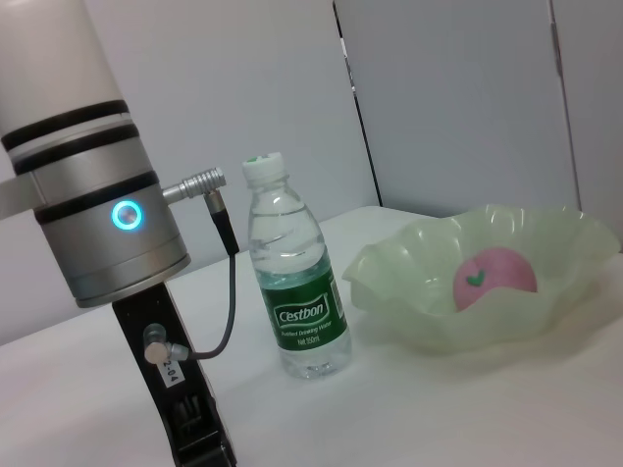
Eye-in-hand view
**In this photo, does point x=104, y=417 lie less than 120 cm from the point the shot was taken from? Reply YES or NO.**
YES

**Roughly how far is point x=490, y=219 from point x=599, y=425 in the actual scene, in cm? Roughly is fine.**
Just about 27 cm.

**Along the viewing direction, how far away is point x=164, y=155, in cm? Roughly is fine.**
About 82 cm.

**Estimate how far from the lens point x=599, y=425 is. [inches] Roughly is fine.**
Roughly 13 in.

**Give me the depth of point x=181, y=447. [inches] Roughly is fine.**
I'd estimate 13 in.

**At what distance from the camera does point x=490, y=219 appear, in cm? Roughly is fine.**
I'd say 58 cm.

